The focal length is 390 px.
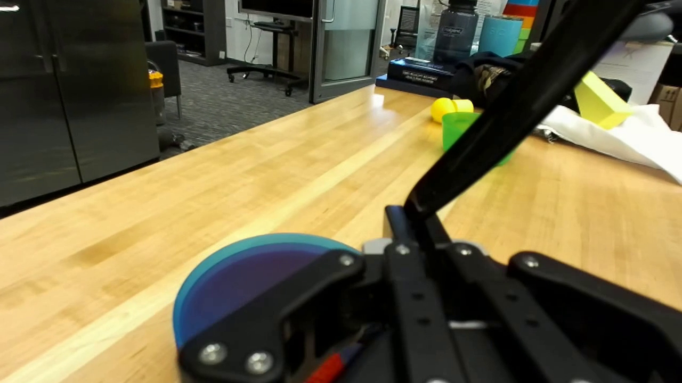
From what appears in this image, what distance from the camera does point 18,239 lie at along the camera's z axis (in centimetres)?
33.1

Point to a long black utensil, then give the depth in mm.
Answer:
[511, 111], 107 mm

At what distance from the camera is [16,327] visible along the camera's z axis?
0.25m

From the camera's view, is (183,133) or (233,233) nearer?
(233,233)

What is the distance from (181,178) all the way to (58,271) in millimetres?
173

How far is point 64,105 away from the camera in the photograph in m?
2.08

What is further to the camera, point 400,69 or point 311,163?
point 400,69

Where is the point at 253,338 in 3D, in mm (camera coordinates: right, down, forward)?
(-19, 32, 86)

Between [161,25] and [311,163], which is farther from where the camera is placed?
[161,25]

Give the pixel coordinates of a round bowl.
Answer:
(234,288)

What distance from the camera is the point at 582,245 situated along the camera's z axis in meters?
0.40

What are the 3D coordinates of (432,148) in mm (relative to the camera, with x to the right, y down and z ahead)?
(143, -68, 614)

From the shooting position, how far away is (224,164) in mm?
500

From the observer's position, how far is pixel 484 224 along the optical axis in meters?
0.42

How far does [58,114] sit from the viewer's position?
206.9cm

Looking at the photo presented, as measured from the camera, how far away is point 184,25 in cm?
510.3

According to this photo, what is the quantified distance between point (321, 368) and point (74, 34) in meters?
2.48

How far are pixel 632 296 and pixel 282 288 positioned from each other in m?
0.09

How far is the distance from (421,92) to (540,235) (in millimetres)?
573
